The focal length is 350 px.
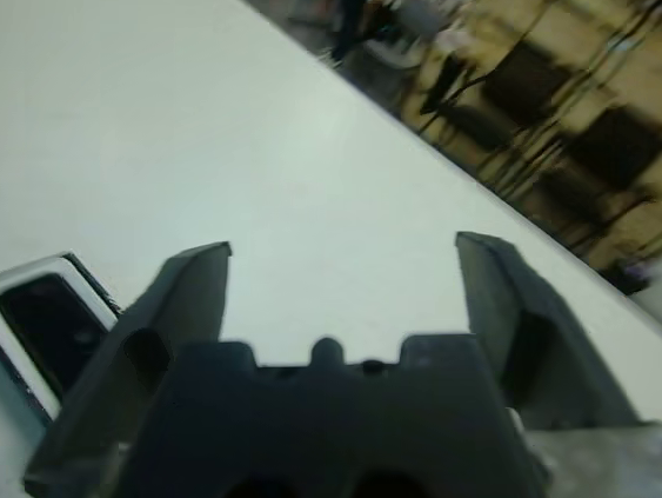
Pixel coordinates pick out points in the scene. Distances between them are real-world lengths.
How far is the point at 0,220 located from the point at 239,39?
1.614 ft

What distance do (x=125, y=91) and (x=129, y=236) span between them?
0.199 metres

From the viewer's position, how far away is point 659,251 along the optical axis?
6.533 feet

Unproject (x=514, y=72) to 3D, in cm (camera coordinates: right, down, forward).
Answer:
(113.3, -109.0, 215.7)

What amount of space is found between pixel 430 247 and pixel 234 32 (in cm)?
49.7

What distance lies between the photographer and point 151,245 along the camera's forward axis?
9.43 inches

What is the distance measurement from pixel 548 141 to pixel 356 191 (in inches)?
86.22

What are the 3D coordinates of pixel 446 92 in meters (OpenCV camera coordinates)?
(0.707, -0.959, 2.154)

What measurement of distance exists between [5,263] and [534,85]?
8.431 feet

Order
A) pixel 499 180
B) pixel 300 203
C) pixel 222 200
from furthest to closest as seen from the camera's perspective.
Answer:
1. pixel 499 180
2. pixel 300 203
3. pixel 222 200

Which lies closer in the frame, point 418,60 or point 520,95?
point 520,95

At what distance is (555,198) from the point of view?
1902 mm

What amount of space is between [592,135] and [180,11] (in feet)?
7.281

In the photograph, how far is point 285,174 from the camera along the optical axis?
36.3cm

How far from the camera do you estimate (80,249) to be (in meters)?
0.217

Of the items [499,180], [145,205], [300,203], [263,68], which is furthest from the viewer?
[499,180]

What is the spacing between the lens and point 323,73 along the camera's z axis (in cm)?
62.7

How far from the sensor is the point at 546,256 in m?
0.477

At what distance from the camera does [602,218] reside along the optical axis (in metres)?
1.835

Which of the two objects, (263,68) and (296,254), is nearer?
(296,254)

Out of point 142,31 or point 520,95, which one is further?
point 520,95

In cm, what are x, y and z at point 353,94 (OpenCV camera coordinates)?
(3.9, -26.6, 61.0)

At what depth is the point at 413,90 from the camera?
2.500 metres
